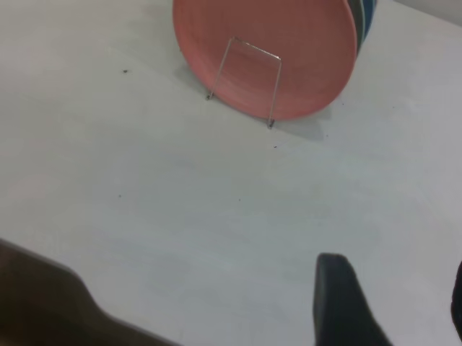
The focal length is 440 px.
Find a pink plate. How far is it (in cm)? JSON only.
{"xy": [289, 43], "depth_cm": 48.5}
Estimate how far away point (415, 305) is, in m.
0.445
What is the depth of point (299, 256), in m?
0.453
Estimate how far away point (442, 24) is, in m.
0.677
